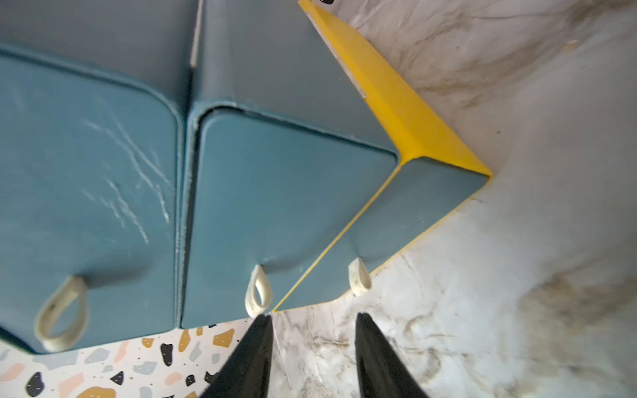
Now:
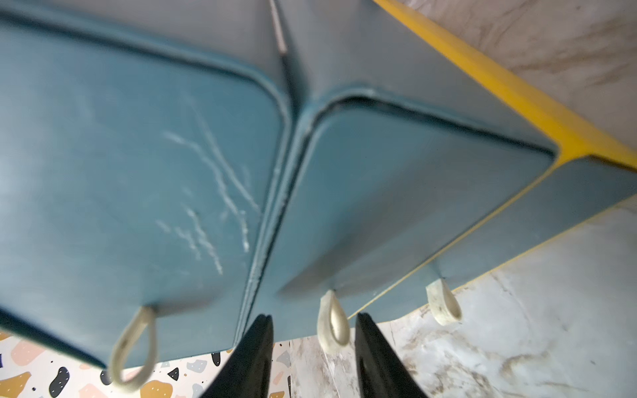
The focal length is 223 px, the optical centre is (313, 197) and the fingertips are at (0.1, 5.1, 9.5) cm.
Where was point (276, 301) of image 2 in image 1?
[208, 274]
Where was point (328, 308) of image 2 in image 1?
[254, 280]
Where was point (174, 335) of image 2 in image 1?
[108, 311]
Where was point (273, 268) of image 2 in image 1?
[198, 241]
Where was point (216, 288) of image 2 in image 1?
[145, 257]
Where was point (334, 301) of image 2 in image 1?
[261, 274]
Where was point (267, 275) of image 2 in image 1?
[192, 247]
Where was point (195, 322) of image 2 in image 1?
[132, 297]
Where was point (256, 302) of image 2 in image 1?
[189, 276]
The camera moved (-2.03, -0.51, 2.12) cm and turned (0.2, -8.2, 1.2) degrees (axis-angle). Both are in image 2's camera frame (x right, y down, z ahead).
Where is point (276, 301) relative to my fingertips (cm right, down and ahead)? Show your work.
Match in image 1: (208, 274)
Lens distortion: small
With the camera's turn undone = (208, 274) rotated by (-0.2, 8.2, -1.2) degrees = (246, 272)
Shift in x = 246 − 276 = -30 px
Pixels from centre = 246 − 313 = -67 px
Depth = (focal length × move right − pixels from centre × move ahead) ÷ shift = (223 × (-2.03) − (-67) × 2.12) ÷ (-30) = (-452.69 − (-142.04)) ÷ (-30) = -310.65 ÷ (-30) = 10.4 cm
Right of the camera ≈ -1.7 cm
Down from the camera ≈ 4.5 cm
From the fingertips = (right, down, depth) − fingertips = (-1.7, 4.5, 10.4) − (0.1, 5.1, 9.5) = (-1.8, -0.6, 0.9) cm
Is that point where the fingertips would close? maybe
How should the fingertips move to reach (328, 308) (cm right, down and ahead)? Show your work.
Match in image 1: (254, 280)
Lens distortion: small
With the camera's turn undone = (254, 280) rotated by (-0.2, 8.2, -1.2) degrees = (289, 280)
Shift in x = 289 − 328 = -39 px
Pixels from centre = 289 − 313 = -24 px
Depth = (focal length × move right − pixels from centre × move ahead) ÷ shift = (223 × (-2.03) − (-24) × 2.12) ÷ (-39) = (-452.69 − (-50.88)) ÷ (-39) = -401.81 ÷ (-39) = 10.3 cm
Right of the camera ≈ 0.7 cm
Down from the camera ≈ 4.8 cm
From the fingertips = (right, down, depth) − fingertips = (0.7, 4.8, 10.3) − (0.1, 5.1, 9.5) = (0.6, -0.3, 0.8) cm
Is that point where the fingertips would close? maybe
